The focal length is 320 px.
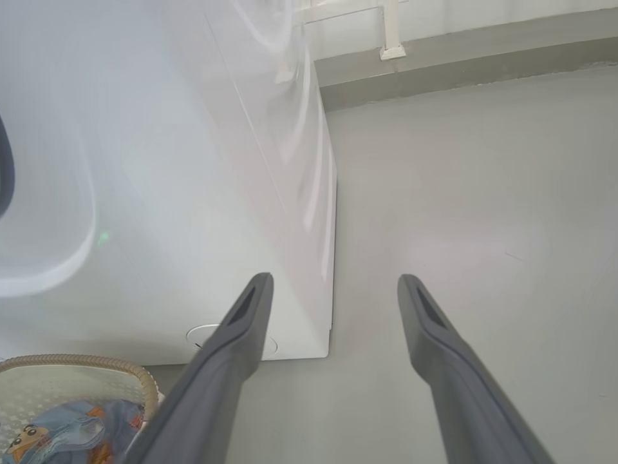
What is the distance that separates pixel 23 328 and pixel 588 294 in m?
0.70

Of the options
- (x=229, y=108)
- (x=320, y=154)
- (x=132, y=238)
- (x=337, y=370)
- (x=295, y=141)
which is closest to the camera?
(x=229, y=108)

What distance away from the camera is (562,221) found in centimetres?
44.8

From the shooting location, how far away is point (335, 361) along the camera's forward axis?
40.5 centimetres

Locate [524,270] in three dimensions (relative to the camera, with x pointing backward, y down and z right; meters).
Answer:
(-0.414, 0.053, 0.296)

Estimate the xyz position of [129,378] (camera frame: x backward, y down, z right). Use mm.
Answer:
(-343, 156, -191)

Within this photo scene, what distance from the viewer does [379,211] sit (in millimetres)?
560

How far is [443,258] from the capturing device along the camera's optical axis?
461mm

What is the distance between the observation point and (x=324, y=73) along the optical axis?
821mm

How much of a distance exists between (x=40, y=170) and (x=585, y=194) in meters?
0.67

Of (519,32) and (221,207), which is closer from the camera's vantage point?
(221,207)

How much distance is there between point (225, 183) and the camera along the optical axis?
18.9 centimetres

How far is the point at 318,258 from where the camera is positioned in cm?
38.4

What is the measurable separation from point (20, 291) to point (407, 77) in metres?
0.81

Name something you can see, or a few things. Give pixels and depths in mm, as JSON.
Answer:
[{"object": "washing machine", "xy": [172, 194], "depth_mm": 201}]

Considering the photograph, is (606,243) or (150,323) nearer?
(150,323)

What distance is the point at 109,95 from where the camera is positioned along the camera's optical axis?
15.6 cm

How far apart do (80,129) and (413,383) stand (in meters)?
0.38
